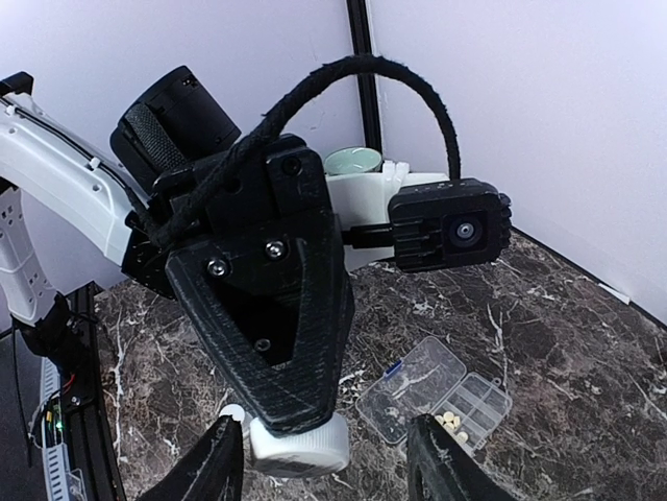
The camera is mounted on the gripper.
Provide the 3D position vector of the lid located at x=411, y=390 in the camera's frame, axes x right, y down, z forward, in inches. (4.0, 6.4, 15.2)
